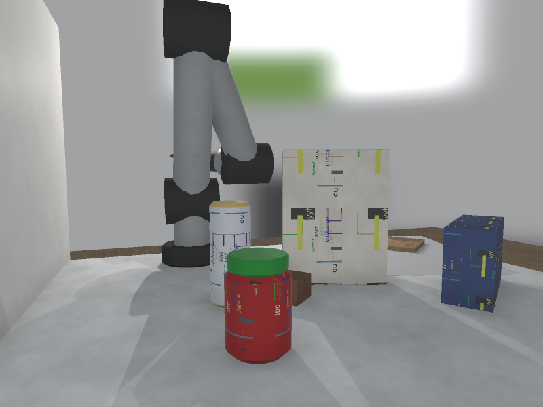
- Of the two, the box at pixel x=472, y=262 and the tray at pixel x=404, y=243, which one is farther back?
= tray
- Is the gap between the camera and the can at pixel x=226, y=240 smaller than 93 centimeters?
= yes
- What distance separates the jar at pixel x=258, y=304 from the camera? Measure in centimeters.
= 31.1
- quick check: the surface at x=239, y=164 or the surface at x=218, y=399 closer to cam?
= surface at x=218, y=399
